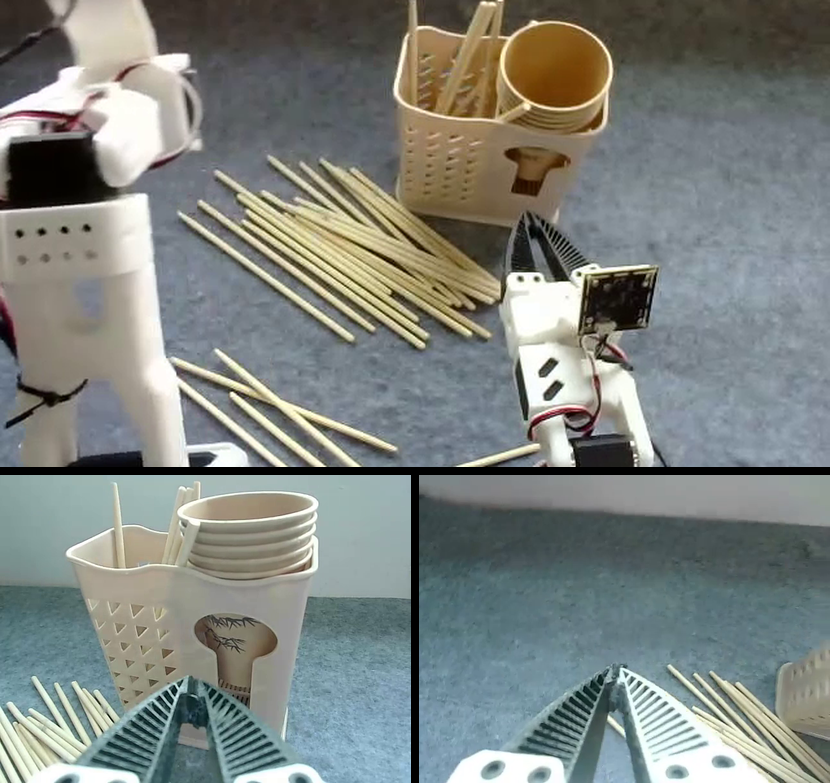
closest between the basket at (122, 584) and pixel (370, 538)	basket at (122, 584)
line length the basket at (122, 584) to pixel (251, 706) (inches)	4.6
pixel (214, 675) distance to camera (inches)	7.5
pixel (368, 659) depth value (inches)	12.8
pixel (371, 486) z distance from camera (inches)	14.4
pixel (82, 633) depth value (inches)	15.4
